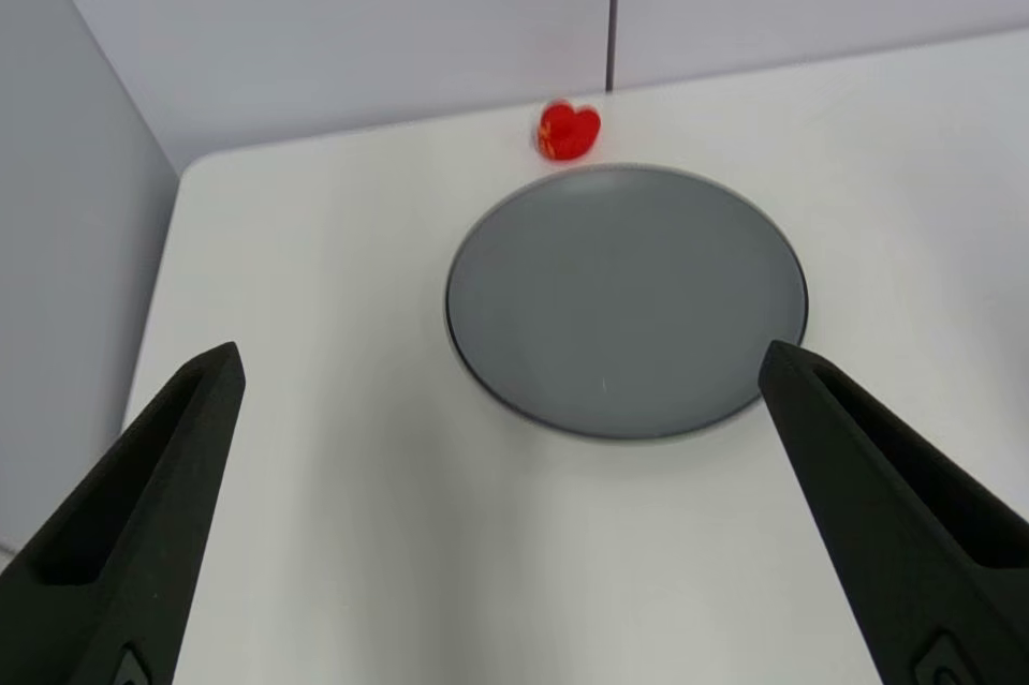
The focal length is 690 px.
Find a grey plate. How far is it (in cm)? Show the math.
Pixel: (627, 282)
Opposite edges: (446, 302), (807, 302)
Apparent span = 807 - 446 = 361 px
Actual span ≈ 22.4 cm
Depth = focal length · actual span / apparent span = 690 · 22.4 / 361 = 42.8 cm
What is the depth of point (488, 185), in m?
0.54
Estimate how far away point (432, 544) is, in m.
0.40
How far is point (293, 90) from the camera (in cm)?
57.6
